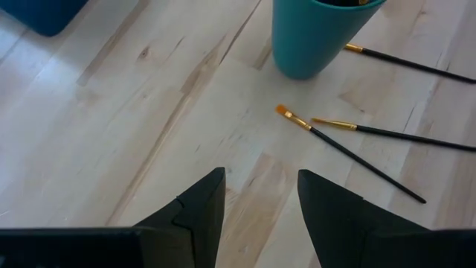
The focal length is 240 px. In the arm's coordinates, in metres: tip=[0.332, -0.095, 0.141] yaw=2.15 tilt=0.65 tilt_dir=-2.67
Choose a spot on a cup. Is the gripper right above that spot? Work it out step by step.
Cup: at (316, 26)
Going straight down, the gripper lands at: (239, 195)
Error right in the image ≈ 0.045 m
Error up in the image ≈ 0.108 m
Image right, in the arm's axes = (cos(yaw), sin(yaw)) = (cos(2.15), sin(2.15)) = (-0.547, 0.837)
Image up, in the arm's axes = (-sin(yaw), cos(yaw)) = (-0.837, -0.547)
Move = error right × image right + error up × image up = 0.045 × (-0.547, 0.837) + 0.108 × (-0.837, -0.547) = (-0.115, -0.021) m
Goal = tip + move = (0.332, -0.095) + (-0.115, -0.021) = (0.217, -0.116) m
Length of the move = √((-0.115)² + (-0.021)²) = 0.117 m
Lined up (within 0.02 m)? 0.117 ≥ 0.02, so no
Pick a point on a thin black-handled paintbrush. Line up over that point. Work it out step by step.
Thin black-handled paintbrush: at (347, 126)
Going straight down, the gripper lands at: (239, 195)
Error right in the image ≈ 0.113 m
Error up in the image ≈ 0.070 m
Image right, in the arm's axes = (cos(yaw), sin(yaw)) = (cos(2.15), sin(2.15)) = (-0.547, 0.837)
Image up, in the arm's axes = (-sin(yaw), cos(yaw)) = (-0.837, -0.547)
Move = error right × image right + error up × image up = 0.113 × (-0.547, 0.837) + 0.070 × (-0.837, -0.547) = (-0.120, 0.056) m
Goal = tip + move = (0.332, -0.095) + (-0.120, 0.056) = (0.212, -0.039) m
Length of the move = √((-0.120)² + 0.056²) = 0.132 m
Lined up before the move (within 0.02 m)? 0.132 ≥ 0.02, so no
